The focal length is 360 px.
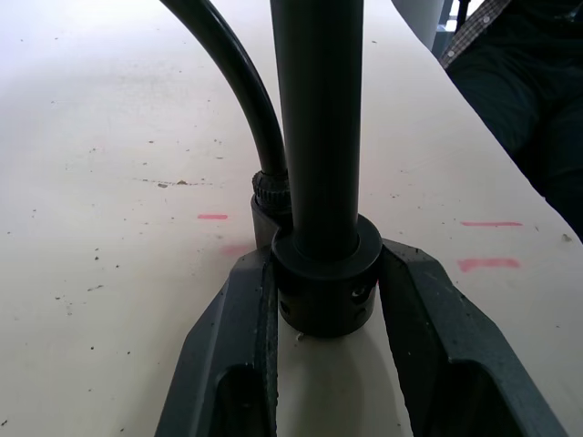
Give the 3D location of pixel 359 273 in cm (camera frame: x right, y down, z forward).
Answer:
(1.5, 1.2, 8.1)

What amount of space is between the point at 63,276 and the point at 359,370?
0.10 meters

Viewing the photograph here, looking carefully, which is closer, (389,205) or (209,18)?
(209,18)

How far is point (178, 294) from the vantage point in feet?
0.35

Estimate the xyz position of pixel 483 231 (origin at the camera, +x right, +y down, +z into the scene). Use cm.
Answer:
(6.9, 0.5, 12.8)

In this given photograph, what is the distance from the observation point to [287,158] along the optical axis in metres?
0.08

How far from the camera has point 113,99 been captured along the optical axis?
0.20m

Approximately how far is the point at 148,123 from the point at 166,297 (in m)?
0.11

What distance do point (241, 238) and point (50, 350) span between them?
0.204ft

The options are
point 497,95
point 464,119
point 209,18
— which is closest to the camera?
point 209,18

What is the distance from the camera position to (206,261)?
4.59 inches

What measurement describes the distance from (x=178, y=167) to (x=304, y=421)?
11.2cm

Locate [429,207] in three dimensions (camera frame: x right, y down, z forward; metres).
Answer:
(0.053, -0.004, 0.138)

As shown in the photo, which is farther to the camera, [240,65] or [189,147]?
[189,147]

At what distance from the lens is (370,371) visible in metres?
0.09

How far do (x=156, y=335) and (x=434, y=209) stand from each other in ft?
0.35

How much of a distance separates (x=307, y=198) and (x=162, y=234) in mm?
70

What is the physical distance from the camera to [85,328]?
0.331ft

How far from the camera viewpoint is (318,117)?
0.07 meters

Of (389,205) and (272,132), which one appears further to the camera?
(389,205)

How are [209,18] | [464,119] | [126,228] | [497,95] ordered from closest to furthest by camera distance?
1. [209,18]
2. [126,228]
3. [464,119]
4. [497,95]

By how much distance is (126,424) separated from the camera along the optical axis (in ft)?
0.27

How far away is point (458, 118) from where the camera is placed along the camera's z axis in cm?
18.8
